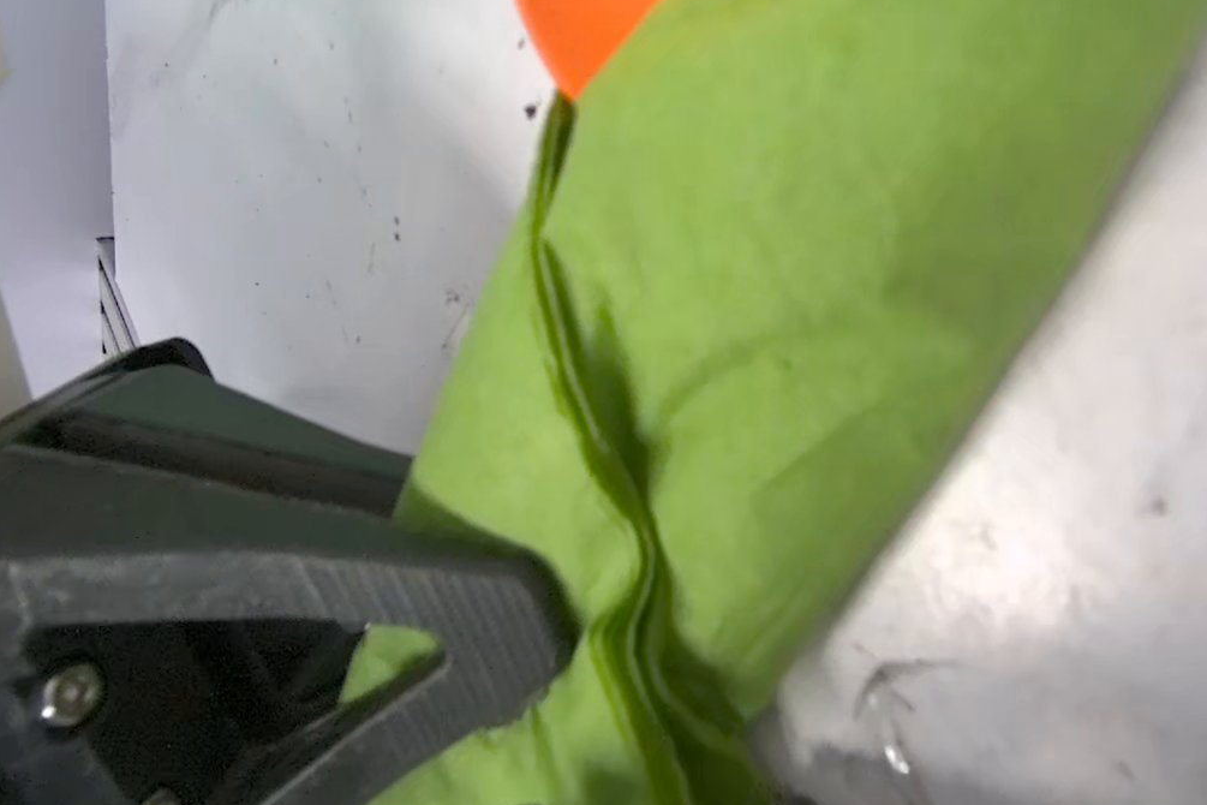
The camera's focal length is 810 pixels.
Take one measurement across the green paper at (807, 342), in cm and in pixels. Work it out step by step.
True size: about 4.8 cm
Edge pixels: (522, 211), (973, 419)
Size in pixels = sqrt((973 - 522)^2 + (419 - 211)^2) = 497 px
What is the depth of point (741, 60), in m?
0.07
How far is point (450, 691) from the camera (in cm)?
10.0
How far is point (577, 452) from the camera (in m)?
0.09
